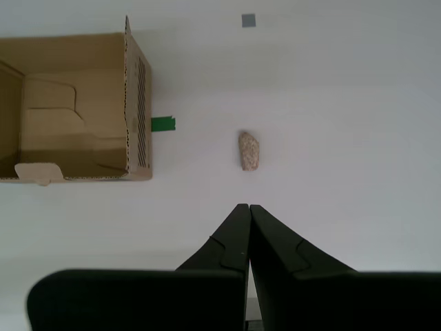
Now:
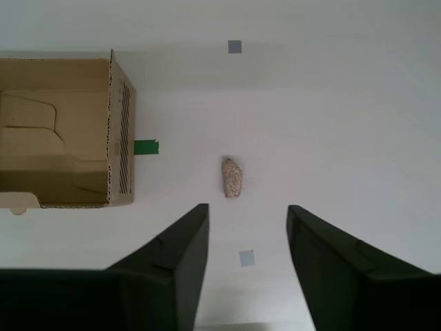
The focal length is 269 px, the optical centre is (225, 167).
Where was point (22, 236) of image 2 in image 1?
[48, 211]
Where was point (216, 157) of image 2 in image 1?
[232, 132]
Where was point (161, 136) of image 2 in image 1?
[177, 110]
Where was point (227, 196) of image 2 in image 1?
[244, 168]
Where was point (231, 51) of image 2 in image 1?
[245, 25]
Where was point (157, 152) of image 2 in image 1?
[174, 128]
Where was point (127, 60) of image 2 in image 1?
[141, 37]
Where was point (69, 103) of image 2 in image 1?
[88, 82]
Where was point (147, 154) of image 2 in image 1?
[164, 131]
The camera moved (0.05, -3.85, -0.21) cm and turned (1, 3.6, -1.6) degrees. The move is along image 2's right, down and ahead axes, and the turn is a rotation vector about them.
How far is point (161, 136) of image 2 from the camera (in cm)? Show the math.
In image 1: (177, 110)
Lens distortion: small
With the camera's turn undone = (177, 110) rotated by (-1, -3.6, 1.6) degrees = (161, 113)
Disparity in y = 113 - 136 = -23 px
Pixels from centre = 113 - 167 = -54 px
Depth = (focal length * move down - pixels from centre * move ahead) / disparity = (269 * (-3.85) - (-54) * (-0.21)) / (-23) = (-1035.65 - 11.34) / (-23) = -1046.99 / (-23) = 45.5 cm
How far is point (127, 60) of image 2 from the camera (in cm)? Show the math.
In image 1: (141, 37)
Lens distortion: small
With the camera's turn undone = (141, 37) rotated by (-1, -3.6, 1.6) degrees = (127, 37)
Disparity in y = 37 - 60 = -23 px
Pixels from centre = 37 - 167 = -130 px
Depth = (focal length * move down - pixels from centre * move ahead) / disparity = (269 * (-3.85) - (-130) * (-0.21)) / (-23) = (-1035.65 - 27.3) / (-23) = -1062.95 / (-23) = 46.2 cm
